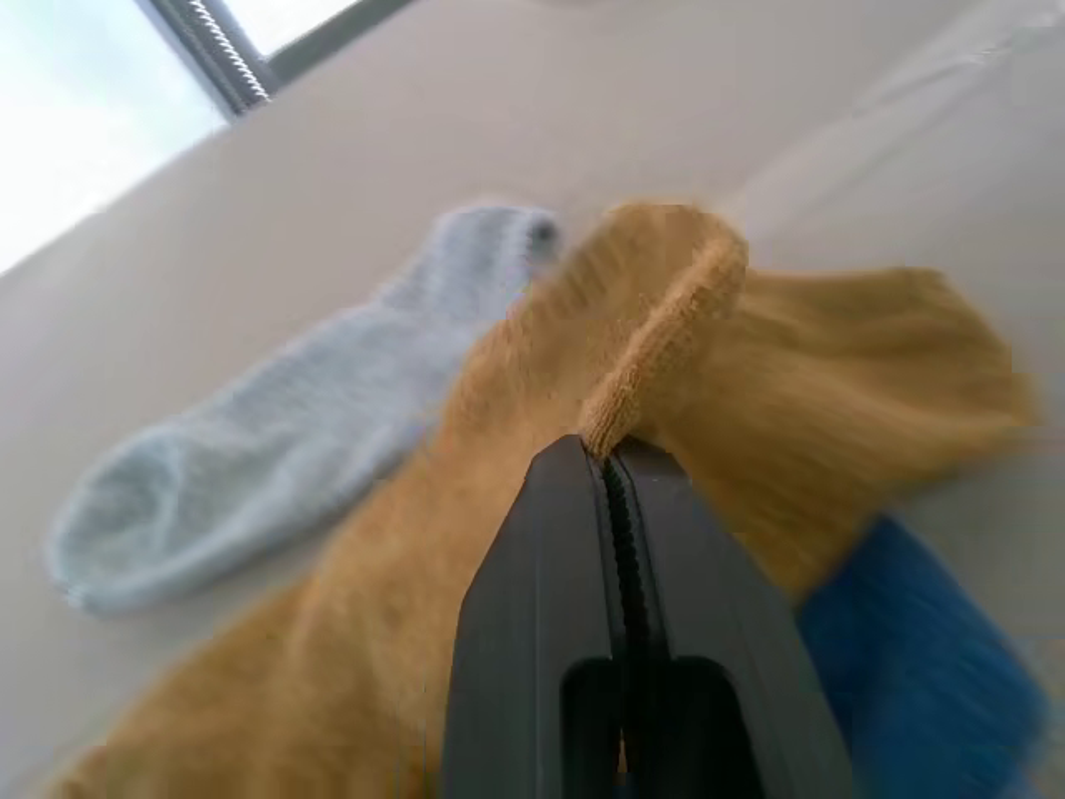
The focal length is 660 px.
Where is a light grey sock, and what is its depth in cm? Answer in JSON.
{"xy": [282, 441], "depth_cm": 21.7}
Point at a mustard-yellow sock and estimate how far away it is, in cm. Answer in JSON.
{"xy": [666, 360], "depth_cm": 10.1}
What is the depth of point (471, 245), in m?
0.240
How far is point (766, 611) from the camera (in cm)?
6.3
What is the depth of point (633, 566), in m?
0.068
